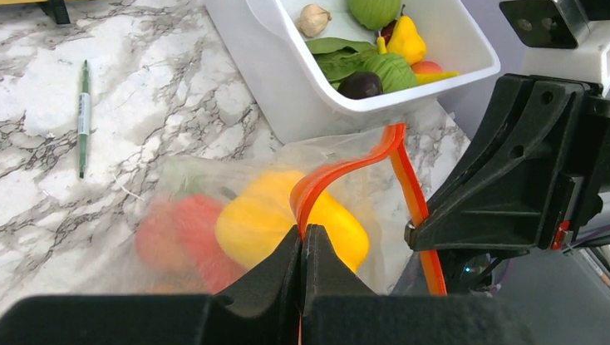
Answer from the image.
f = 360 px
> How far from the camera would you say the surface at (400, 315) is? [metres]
0.032 m.
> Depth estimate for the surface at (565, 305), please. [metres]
0.655 m.
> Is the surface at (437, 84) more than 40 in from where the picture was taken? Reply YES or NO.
NO.
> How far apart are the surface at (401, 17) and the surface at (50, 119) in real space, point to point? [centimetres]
55.6 cm.
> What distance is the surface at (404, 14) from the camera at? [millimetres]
682 mm.
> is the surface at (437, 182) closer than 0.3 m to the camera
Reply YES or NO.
NO.
